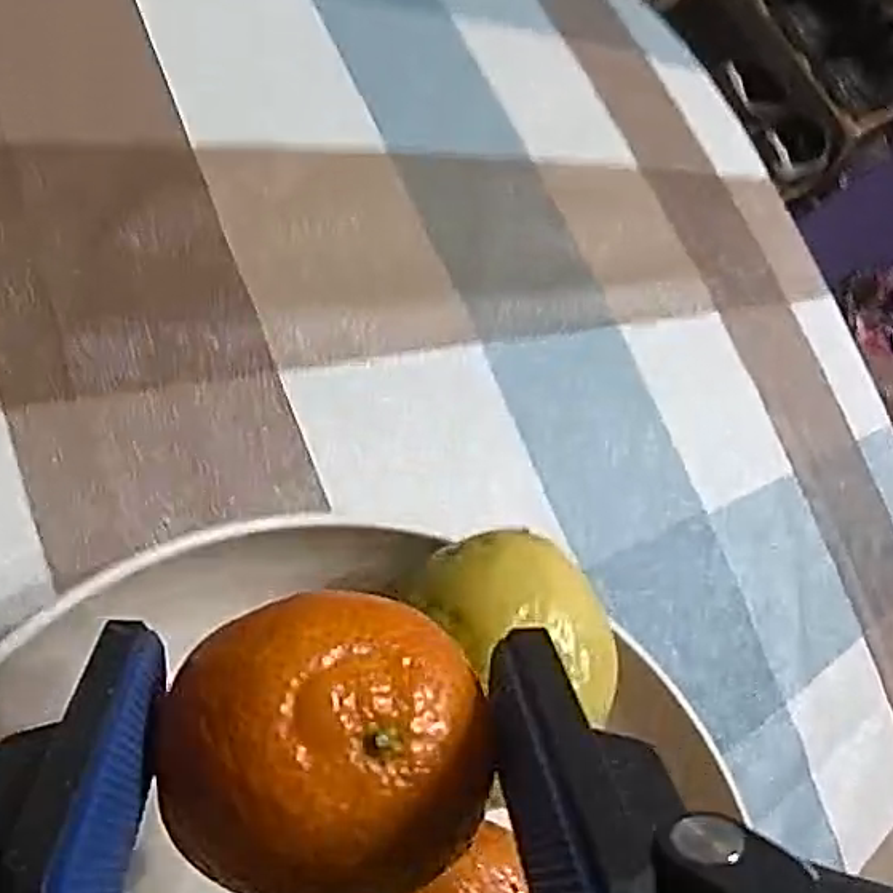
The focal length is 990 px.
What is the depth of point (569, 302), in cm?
29.0
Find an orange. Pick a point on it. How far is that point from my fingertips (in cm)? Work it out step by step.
Where the fingertips would meet: at (323, 651), depth ≈ 13.1 cm
Orange: at (328, 730), depth ≈ 10.5 cm
Forward = object depth - fingertip depth = 10.5 - 13.1 = -2.6 cm
Right of the fingertips ≈ 0.1 cm
Down from the fingertips ≈ 0.3 cm
Total distance = √(forward² + right² + down²) = √((-2.6)² + 0.1² + 0.3²) = 2.6 cm
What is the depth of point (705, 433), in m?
0.300
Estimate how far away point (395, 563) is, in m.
0.180
